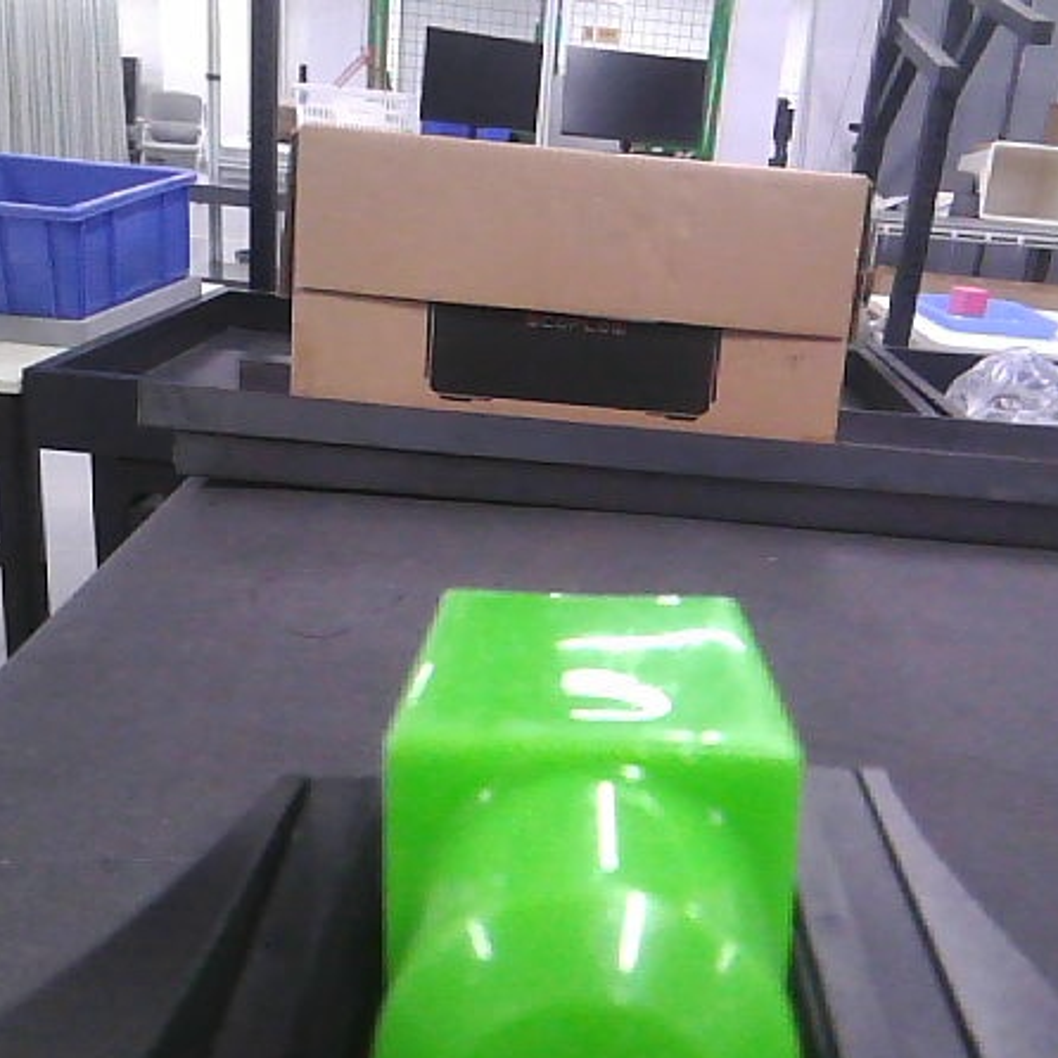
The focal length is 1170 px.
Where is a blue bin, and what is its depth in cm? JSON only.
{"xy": [62, 238], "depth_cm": 144.8}
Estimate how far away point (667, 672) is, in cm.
9.8
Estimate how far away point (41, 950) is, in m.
0.463
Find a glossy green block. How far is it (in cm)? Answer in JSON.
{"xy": [596, 760], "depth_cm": 8.7}
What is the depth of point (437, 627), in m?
0.111
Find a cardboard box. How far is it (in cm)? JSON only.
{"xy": [501, 278], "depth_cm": 93.8}
